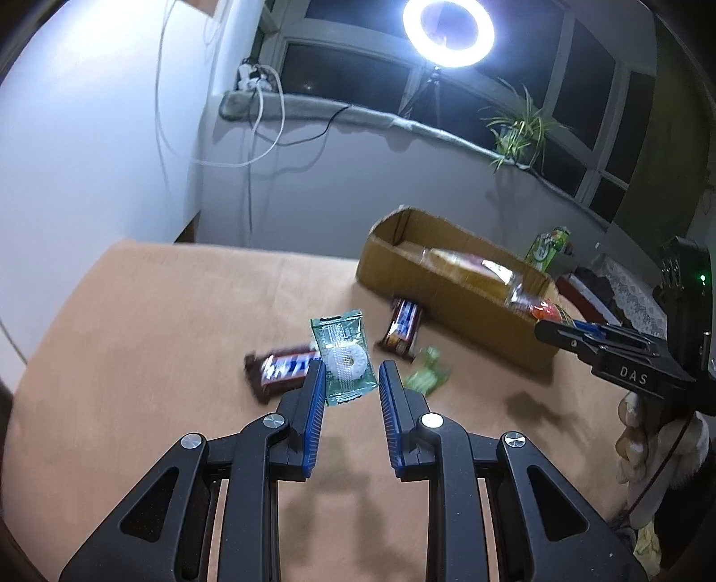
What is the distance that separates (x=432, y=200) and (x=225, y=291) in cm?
63.9

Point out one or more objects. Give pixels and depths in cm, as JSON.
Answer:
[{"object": "table cover", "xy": [134, 349], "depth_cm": 17.5}, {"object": "green mint packet", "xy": [343, 355], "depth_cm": 11.8}]

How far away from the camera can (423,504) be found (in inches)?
5.67

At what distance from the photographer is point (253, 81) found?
545mm

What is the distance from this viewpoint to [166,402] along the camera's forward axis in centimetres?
15.5

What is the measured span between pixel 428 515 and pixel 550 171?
2108 mm

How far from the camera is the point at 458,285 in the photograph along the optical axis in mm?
253

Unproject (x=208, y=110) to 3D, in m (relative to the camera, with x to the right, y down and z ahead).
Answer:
(-0.348, -0.449, 0.479)

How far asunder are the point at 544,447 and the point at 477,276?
204 millimetres

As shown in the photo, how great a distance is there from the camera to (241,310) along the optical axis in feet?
0.80

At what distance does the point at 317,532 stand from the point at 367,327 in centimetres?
19.0

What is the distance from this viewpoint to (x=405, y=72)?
1042 mm

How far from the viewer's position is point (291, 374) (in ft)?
0.62

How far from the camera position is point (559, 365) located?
290mm

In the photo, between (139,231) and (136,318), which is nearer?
(136,318)

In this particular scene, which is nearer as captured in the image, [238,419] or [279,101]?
[238,419]

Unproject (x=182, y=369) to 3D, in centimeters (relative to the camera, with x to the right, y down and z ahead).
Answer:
(-13.4, 5.6, 18.1)

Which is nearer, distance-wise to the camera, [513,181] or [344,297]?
[344,297]
